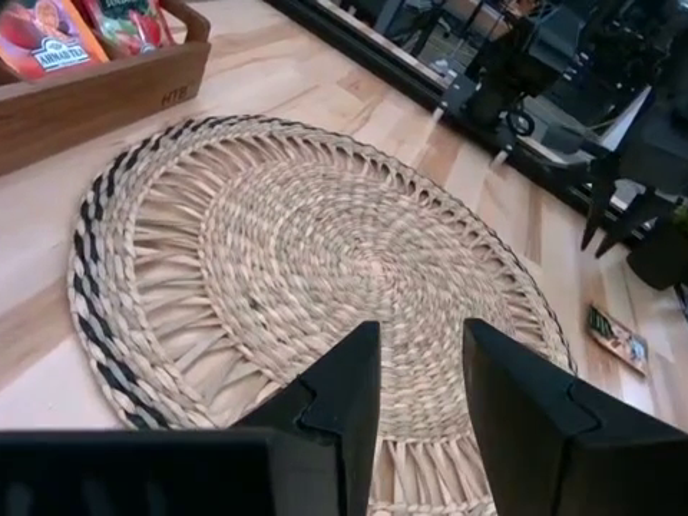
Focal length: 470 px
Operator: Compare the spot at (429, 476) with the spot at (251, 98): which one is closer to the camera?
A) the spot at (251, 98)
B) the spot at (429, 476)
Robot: B
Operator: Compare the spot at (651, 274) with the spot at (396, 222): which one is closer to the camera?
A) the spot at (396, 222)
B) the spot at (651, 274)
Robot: A
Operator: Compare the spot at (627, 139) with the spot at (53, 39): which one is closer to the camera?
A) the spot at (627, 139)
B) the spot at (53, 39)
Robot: B
